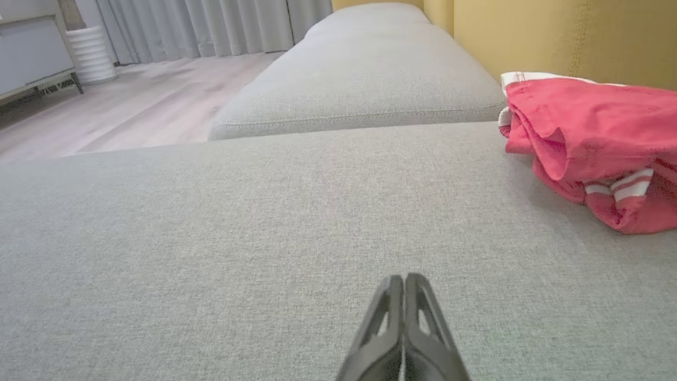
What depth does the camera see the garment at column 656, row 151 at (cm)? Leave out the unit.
19.5
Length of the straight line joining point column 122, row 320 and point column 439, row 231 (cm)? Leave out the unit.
19.1
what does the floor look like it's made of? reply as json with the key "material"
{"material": "wood or wood-look planks"}
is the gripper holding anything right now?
no, it's empty
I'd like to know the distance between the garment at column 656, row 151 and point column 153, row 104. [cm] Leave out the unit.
265.4
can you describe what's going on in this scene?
a gripper is pointing out over a grey fabric sofa with a yellow backrest, and a bundled red cloth with white trim sits on the right. behind it there's a pale floor with grey curtains, a white ribbed pot and part of a low white cabinet.
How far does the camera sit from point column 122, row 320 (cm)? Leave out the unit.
22.0
